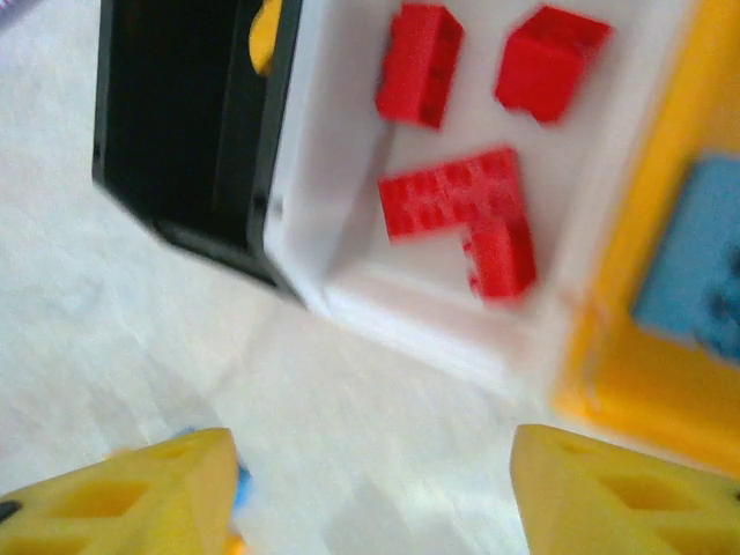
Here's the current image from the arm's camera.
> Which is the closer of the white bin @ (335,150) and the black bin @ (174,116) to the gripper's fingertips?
The white bin.
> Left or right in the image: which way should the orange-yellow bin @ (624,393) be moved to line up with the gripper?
Left.
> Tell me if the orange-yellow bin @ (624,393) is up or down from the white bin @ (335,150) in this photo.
Down.
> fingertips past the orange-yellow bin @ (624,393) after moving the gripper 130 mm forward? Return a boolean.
True
